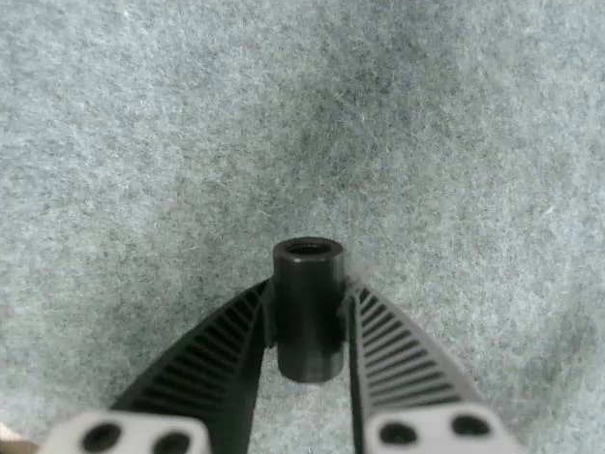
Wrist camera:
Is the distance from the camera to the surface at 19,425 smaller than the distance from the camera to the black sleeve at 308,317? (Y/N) N.
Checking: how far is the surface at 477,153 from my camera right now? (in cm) Estimated at 21.4 cm.
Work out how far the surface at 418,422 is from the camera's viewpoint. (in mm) Looks like 71 mm.
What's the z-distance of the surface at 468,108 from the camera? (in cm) Roughly 21.2 cm from the viewpoint.
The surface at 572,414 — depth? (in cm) Close to 23.6 cm.
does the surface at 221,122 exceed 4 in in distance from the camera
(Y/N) Y.
